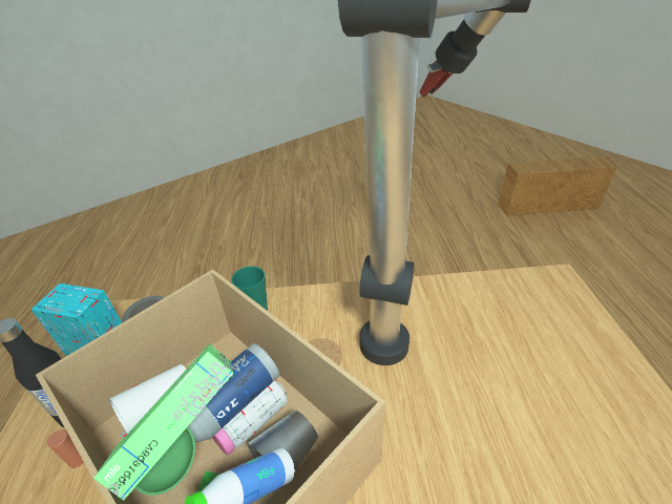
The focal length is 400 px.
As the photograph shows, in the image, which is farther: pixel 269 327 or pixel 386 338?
pixel 386 338

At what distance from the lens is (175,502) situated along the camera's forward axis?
1.949ft

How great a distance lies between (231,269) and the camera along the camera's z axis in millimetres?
2230

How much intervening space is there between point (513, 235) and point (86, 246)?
8.412 feet

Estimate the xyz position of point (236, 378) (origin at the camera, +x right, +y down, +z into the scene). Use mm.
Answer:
(-149, 190, 605)

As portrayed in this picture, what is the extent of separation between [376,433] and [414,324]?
322mm

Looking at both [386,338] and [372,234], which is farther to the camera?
[386,338]

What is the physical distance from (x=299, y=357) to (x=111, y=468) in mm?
282

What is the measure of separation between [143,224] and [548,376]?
8.296 feet

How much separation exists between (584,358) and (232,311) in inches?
26.38

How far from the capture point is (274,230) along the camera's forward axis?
2.499 m

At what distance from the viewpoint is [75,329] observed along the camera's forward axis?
692mm

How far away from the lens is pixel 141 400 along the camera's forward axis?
1.874 ft

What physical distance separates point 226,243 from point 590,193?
7.323 ft

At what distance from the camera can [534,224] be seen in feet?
7.993

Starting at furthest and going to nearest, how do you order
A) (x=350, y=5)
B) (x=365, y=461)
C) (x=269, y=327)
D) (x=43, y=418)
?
1. (x=43, y=418)
2. (x=269, y=327)
3. (x=365, y=461)
4. (x=350, y=5)

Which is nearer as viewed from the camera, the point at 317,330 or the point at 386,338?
the point at 386,338

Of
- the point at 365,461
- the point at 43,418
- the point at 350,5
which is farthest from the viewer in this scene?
the point at 43,418

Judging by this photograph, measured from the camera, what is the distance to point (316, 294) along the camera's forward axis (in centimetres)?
92.1

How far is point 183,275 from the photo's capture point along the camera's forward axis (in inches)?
86.86

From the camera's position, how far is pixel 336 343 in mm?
805

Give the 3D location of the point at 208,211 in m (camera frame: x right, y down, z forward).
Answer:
(-0.855, -0.271, 2.700)

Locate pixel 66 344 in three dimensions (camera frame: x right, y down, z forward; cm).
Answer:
(-49.3, 17.0, 73.7)
